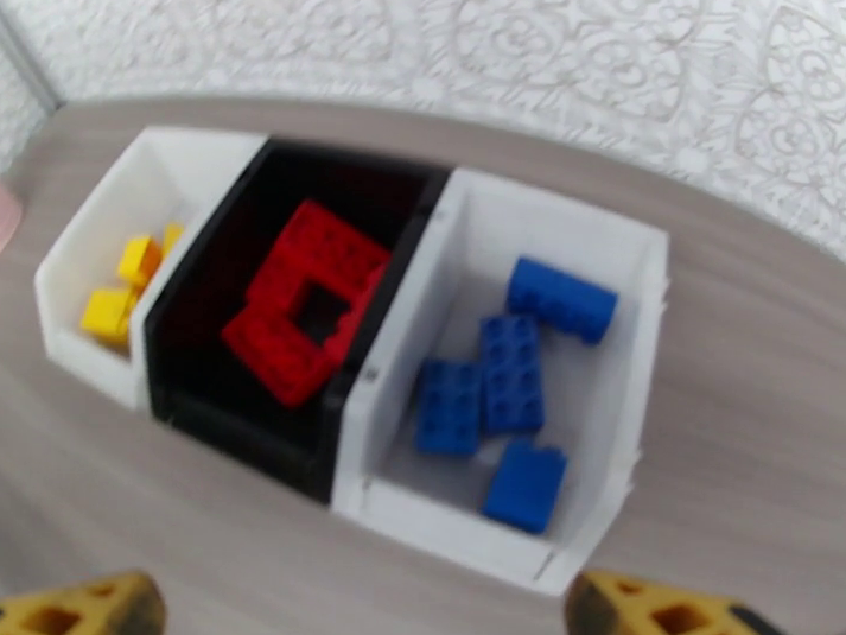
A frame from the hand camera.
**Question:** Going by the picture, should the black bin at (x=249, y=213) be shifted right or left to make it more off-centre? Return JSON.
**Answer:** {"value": "left"}

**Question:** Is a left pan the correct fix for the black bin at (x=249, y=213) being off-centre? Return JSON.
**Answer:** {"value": "yes"}

